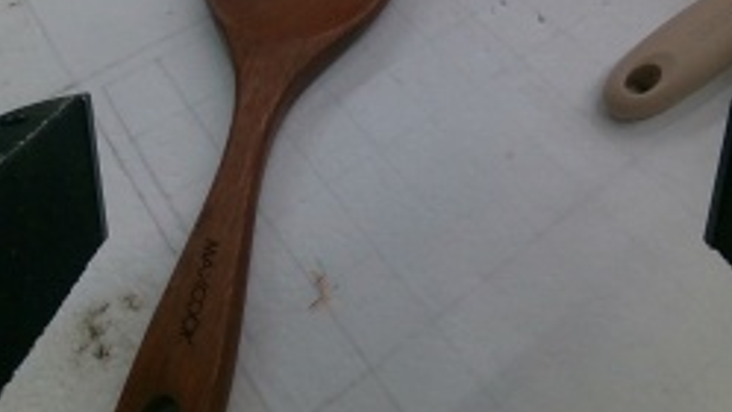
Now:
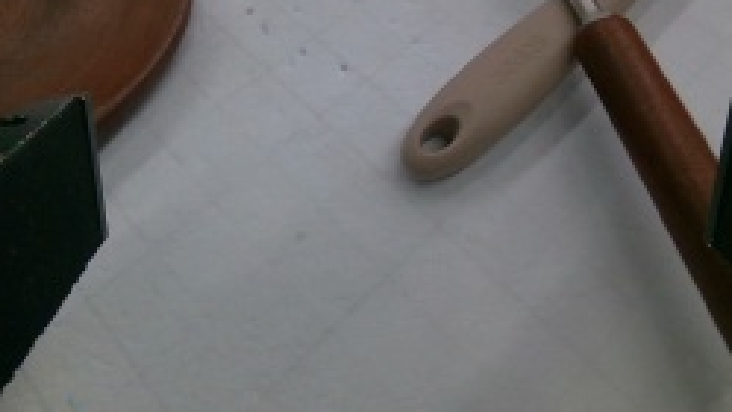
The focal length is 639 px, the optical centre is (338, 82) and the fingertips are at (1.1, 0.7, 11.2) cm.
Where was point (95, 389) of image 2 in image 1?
[339, 256]
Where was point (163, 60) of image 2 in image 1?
out of view
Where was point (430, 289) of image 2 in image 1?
[629, 212]
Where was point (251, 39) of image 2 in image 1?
out of view
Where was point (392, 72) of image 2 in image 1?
[586, 27]
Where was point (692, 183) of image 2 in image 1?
out of view
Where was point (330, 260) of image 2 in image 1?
[537, 177]
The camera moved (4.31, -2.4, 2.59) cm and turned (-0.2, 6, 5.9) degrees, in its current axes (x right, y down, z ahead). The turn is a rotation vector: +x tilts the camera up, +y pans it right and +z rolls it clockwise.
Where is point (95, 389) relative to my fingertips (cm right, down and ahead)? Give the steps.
Match in image 1: (339, 256)
Lens distortion: small
With the camera's turn undone = (339, 256) rotated by (0.2, -6, -5.9) degrees = (290, 257)
Disparity in x = 290 - 95 = 195 px
Pixels from centre = 290 - 338 = -48 px
Depth = (focal length * move right - pixels from centre * move ahead) / disparity = (639 * 4.31 - (-48) * 2.59) / 195 = (2754.09 - (-124.32)) / 195 = 2878.41 / 195 = 14.8 cm
Right of the camera = (x - centre x) * depth / focal length = (95 - 338) * 14.8 / 639 = -5.6 cm
Down from the camera = (y - centre y) * depth / focal length = (389 - 82) * 14.8 / 639 = 7.1 cm
Offset = (right, down, depth) - fingertips = (-5.6, 7.1, 14.8) - (1.1, 0.7, 11.2) = (-6.7, 6.4, 3.6) cm
Between the fingers? no
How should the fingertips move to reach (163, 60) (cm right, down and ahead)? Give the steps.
Match in image 1: out of view, so can't triangulate
Estimated depth ~ 18.9 cm
Right of the camera = (x - centre x) * depth / focal length = (163 - 338) * 18.9 / 639 = -5.2 cm
Down from the camera = (y - centre y) * depth / focal length = (60 - 82) * 18.9 / 639 = -0.7 cm
Offset = (right, down, depth) - fingertips = (-5.2, -0.7, 18.9) - (1.1, 0.7, 11.2) = (-6.3, -1.4, 7.7) cm
Between the fingers? no
